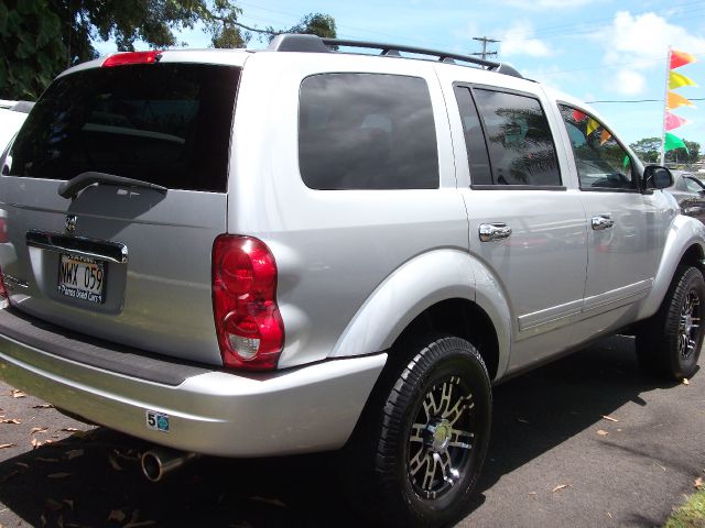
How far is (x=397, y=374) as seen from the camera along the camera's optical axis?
2.71m

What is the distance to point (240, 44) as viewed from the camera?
84.3 feet

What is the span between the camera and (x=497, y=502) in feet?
10.8

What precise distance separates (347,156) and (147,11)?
13.9m

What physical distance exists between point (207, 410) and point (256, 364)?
21cm

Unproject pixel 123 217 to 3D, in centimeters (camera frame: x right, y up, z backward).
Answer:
(-83, 17, -253)

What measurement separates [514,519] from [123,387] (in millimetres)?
1828

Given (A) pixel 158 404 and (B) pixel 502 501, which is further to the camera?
(B) pixel 502 501

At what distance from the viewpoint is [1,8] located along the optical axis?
1012 cm

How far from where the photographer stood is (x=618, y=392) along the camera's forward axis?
502 cm

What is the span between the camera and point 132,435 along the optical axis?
8.13 ft

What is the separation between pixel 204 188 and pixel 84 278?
0.70m

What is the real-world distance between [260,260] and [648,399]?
363 centimetres

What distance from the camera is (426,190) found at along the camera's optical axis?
114 inches

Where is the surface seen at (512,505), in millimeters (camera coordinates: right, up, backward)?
(749, -1130, -3271)

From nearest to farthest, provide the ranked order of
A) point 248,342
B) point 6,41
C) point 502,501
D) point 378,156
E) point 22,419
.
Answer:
point 248,342, point 378,156, point 502,501, point 22,419, point 6,41

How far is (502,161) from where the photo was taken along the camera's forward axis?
133 inches

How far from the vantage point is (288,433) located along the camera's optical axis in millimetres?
2398

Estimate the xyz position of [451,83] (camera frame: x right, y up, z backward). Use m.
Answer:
(0.45, 0.83, -3.20)

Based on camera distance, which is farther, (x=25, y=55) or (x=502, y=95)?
(x=25, y=55)

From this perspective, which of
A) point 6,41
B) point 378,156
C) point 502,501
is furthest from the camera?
point 6,41

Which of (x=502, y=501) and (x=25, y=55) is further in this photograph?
(x=25, y=55)

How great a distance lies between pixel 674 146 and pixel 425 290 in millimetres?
16386
